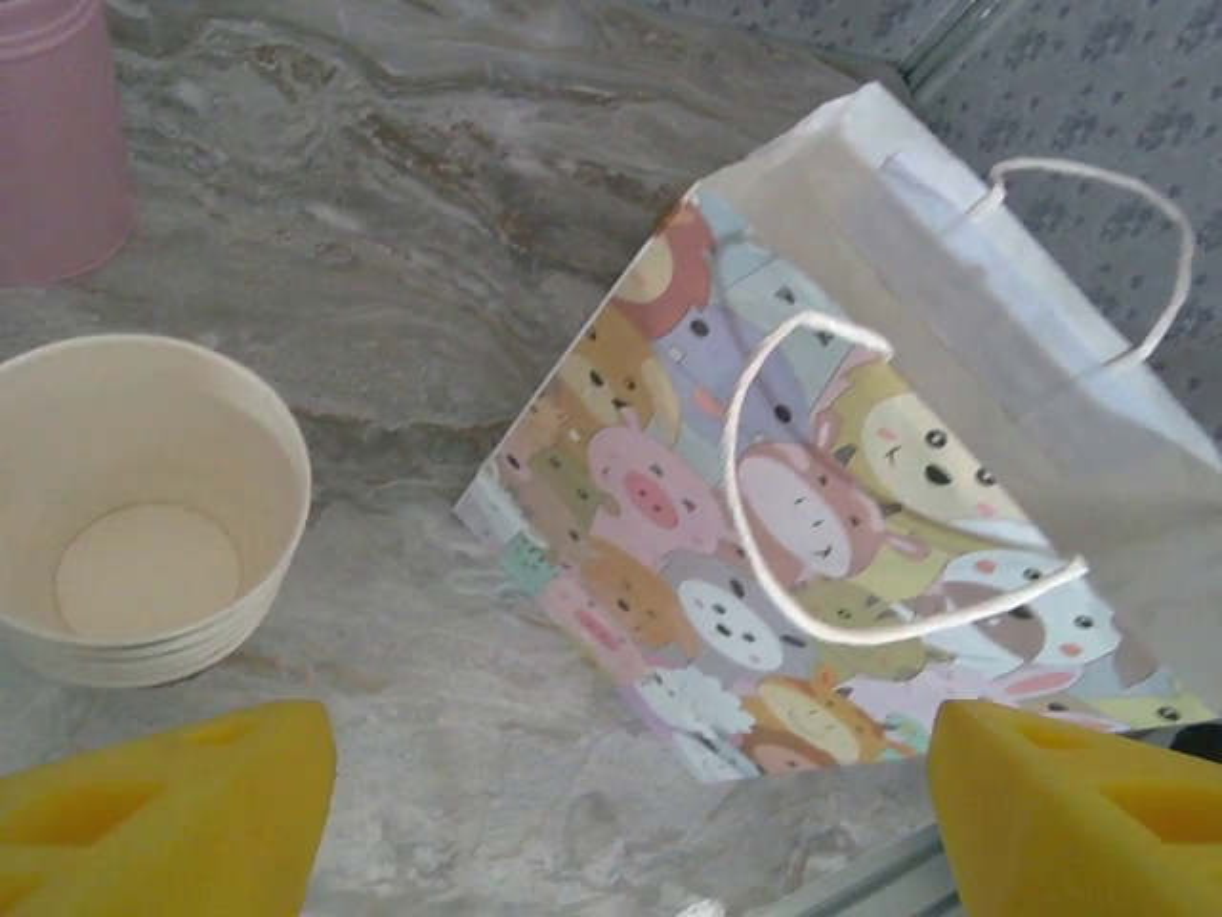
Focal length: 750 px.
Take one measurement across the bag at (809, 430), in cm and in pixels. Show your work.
Physical size ≈ 28.6 cm
Endpoints: (479, 472), (1163, 387)
Size in the image = √((1163 − 479)² + (472 − 387)²) = 689 px
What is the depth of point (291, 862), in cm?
8.3
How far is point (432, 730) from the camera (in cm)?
37.1
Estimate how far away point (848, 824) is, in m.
0.452
